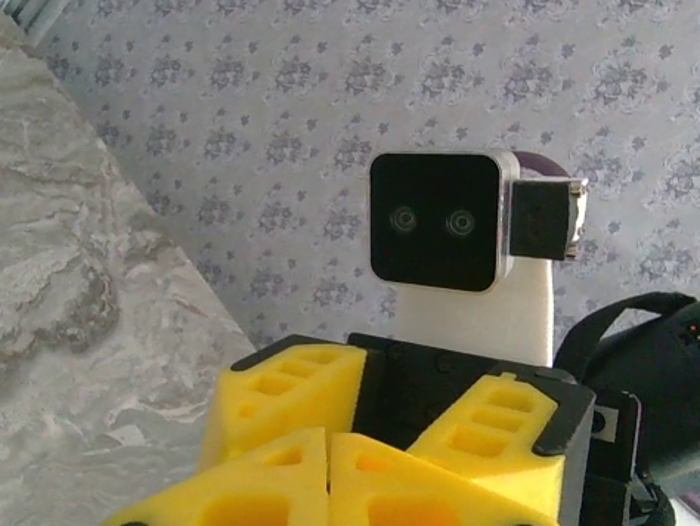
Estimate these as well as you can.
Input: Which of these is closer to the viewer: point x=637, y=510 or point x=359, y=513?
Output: point x=359, y=513
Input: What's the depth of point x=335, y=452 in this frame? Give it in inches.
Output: around 3.2 inches
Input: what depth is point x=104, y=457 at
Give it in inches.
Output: around 18.3 inches
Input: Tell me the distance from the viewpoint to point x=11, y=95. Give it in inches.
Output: around 24.0 inches
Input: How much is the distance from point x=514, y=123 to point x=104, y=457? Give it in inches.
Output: around 19.9 inches
